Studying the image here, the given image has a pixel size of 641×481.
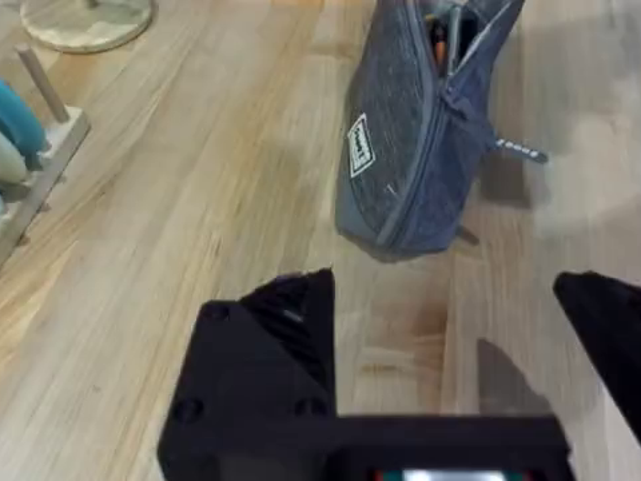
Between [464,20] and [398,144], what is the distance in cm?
17.8

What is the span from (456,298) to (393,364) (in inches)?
2.33

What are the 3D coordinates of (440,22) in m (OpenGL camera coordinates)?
(0.096, 0.175, -0.389)

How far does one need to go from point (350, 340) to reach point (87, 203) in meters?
0.19

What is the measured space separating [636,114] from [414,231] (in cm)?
25.9

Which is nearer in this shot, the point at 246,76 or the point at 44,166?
the point at 44,166

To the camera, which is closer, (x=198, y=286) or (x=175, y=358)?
(x=175, y=358)

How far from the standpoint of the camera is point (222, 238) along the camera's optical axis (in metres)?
0.31

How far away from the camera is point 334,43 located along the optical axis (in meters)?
0.42

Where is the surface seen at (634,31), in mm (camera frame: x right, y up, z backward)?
(300, 199, -456)

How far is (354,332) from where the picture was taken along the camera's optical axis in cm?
28.1

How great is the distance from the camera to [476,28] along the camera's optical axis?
1.231 feet

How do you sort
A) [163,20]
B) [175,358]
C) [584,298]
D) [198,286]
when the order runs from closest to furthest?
1. [584,298]
2. [175,358]
3. [198,286]
4. [163,20]

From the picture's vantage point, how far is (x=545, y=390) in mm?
268

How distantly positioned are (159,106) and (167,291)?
154mm

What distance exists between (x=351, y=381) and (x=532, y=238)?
0.519 ft

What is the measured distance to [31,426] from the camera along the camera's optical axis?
245 mm

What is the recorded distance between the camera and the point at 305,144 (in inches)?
13.95

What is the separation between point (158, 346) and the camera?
27.0 cm

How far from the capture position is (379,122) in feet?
0.94

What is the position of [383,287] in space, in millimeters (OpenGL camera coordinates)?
(39, -29, -297)

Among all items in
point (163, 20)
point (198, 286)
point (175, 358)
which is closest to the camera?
point (175, 358)

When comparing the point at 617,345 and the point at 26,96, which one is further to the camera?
the point at 26,96
